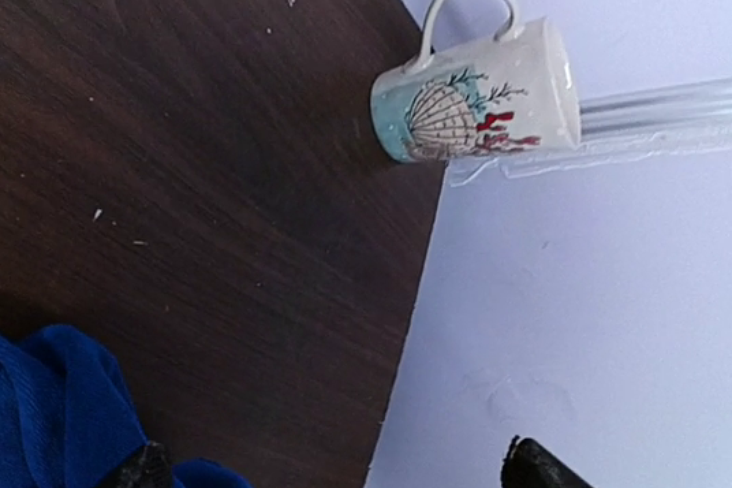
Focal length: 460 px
Suppose the gripper grabbed at its current spot and missed the white patterned mug; from the camera's view, was the white patterned mug to the left or right of the miss? Answer: Right.
Imagine arms parked at each side of the frame. Which arm, left or right, would need to stretch less to reach the white patterned mug? Answer: Right.
